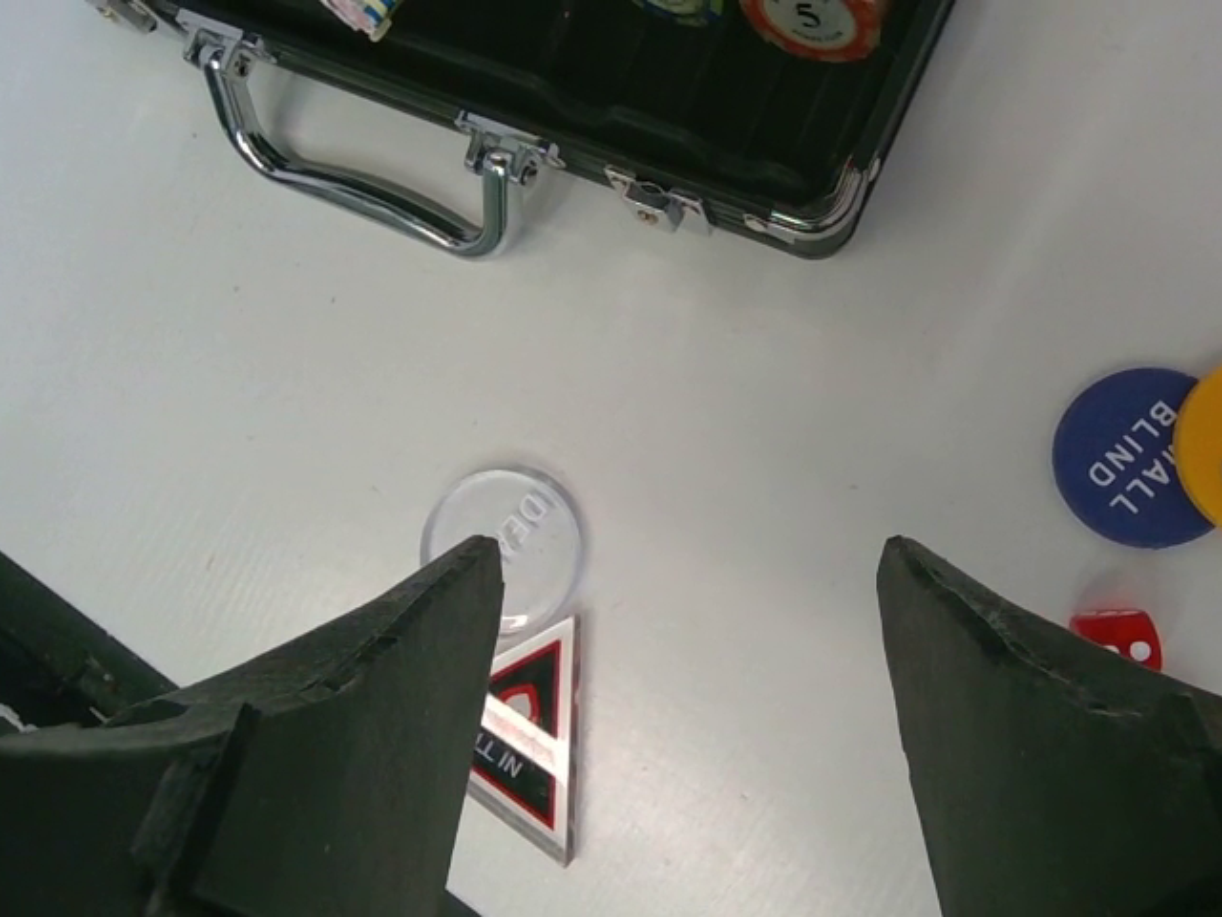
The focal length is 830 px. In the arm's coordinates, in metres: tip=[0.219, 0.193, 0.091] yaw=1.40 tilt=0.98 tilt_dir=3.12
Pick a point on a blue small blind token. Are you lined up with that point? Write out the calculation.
Blue small blind token: pixel (1117, 478)
Where the gripper would land if lowered vertically: (756, 540)
Offset right in the picture ~ 0.097 m
Offset up in the picture ~ 0.017 m
Picture right, in the arm's axes = (cos(yaw), sin(yaw)) = (cos(1.40), sin(1.40)) = (0.170, 0.985)
Picture up, in the arm's axes = (-sin(yaw), cos(yaw)) = (-0.985, 0.170)
Move = offset right * picture right + offset up * picture up = 0.097 * (0.170, 0.985) + 0.017 * (-0.985, 0.170) = (0.000, 0.098) m
New position = tip + move = (0.219, 0.193) + (0.000, 0.098) = (0.219, 0.291) m
Length of the move = sqrt(0.000**2 + 0.098**2) = 0.098 m
Lined up (within 0.02 m)? 0.098 >= 0.02, so no
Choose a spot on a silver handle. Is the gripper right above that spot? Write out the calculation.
Silver handle: pixel (505, 161)
Where the gripper would land if lowered vertically: (756, 540)
Offset right in the picture ~ -0.066 m
Offset up in the picture ~ 0.104 m
Picture right, in the arm's axes = (cos(yaw), sin(yaw)) = (cos(1.40), sin(1.40)) = (0.170, 0.985)
Picture up, in the arm's axes = (-sin(yaw), cos(yaw)) = (-0.985, 0.170)
Move = offset right * picture right + offset up * picture up = -0.066 * (0.170, 0.985) + 0.104 * (-0.985, 0.170) = (-0.114, -0.047) m
New position = tip + move = (0.219, 0.193) + (-0.114, -0.047) = (0.105, 0.146) m
Length of the move = sqrt((-0.114)**2 + (-0.047)**2) = 0.123 m
Lined up (within 0.02 m)? 0.123 >= 0.02, so no
